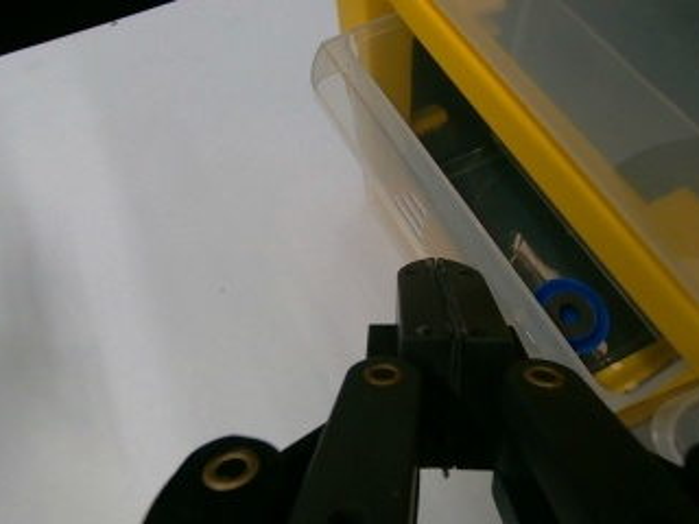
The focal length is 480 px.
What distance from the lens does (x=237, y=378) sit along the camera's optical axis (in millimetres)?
207

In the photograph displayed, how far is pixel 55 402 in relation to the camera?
0.212 meters

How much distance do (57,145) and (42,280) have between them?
0.274ft

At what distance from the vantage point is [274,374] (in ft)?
0.677

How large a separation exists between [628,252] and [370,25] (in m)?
0.099

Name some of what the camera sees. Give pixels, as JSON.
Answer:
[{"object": "clear drawer", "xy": [407, 164]}, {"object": "blue washer", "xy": [575, 313]}]

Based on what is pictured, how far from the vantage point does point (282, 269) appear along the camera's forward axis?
0.747 feet

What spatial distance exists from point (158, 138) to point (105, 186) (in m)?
0.038

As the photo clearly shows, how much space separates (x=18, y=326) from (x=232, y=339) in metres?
0.101

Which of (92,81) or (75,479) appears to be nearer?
(75,479)

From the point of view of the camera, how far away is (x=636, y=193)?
84mm

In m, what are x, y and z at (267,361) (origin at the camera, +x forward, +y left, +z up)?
(0.209, 0.035, -0.043)

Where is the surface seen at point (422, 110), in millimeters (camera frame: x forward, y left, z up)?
(182, -29, 59)

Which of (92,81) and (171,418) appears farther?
(92,81)

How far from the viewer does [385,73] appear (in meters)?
0.158

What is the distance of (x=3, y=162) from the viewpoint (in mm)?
274

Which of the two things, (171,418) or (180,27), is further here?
(180,27)

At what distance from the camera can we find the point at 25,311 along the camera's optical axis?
9.16 inches
